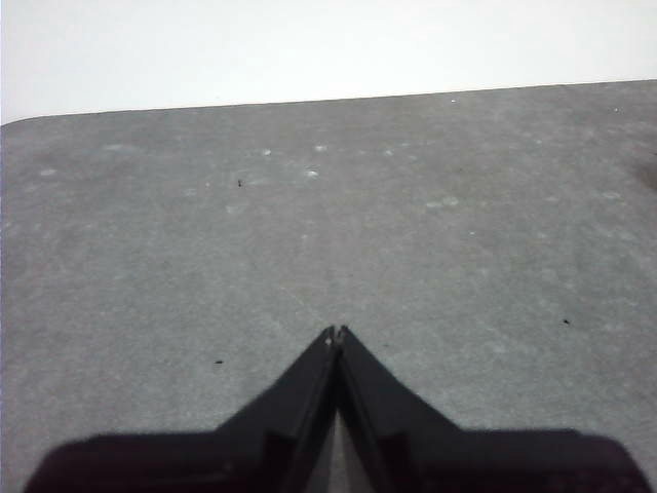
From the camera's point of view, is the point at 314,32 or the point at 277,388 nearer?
the point at 277,388

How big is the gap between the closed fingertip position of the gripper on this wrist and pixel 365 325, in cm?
17.5

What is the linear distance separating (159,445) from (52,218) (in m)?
0.454

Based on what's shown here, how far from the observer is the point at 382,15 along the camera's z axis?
0.678m

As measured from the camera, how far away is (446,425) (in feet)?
0.263

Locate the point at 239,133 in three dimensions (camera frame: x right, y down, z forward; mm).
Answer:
(-129, -152, 620)

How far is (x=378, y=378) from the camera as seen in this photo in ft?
0.323

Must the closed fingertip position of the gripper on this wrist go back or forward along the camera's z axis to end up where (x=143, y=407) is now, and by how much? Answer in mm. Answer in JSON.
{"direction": "forward", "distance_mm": 123}

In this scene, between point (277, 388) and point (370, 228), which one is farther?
point (370, 228)

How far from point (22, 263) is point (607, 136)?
63.5 cm

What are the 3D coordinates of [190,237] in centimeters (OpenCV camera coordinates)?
(-12.6, -0.8, 40.1)

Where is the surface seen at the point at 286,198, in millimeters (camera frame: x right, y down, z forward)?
(-49, -48, 459)

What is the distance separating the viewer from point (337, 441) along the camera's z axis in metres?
0.233

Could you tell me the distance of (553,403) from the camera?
252 mm

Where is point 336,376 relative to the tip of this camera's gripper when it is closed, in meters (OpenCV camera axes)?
(0.000, 0.005, -0.019)

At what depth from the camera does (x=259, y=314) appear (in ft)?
1.038

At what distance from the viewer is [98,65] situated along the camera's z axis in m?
0.668

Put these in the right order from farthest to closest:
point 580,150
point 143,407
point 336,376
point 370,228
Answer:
1. point 580,150
2. point 370,228
3. point 143,407
4. point 336,376

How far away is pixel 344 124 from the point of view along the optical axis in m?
0.639

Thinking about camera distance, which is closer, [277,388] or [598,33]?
[277,388]

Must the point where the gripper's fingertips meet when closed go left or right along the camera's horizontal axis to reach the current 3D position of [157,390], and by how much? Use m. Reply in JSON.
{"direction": "left", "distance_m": 0.101}

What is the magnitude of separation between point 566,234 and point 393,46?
440mm

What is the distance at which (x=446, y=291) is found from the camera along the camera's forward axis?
1.093 feet

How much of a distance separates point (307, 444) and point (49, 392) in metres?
0.243

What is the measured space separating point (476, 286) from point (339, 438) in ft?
0.522

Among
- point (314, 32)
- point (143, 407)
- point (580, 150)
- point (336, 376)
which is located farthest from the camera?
point (314, 32)

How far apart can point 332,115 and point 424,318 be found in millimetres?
441
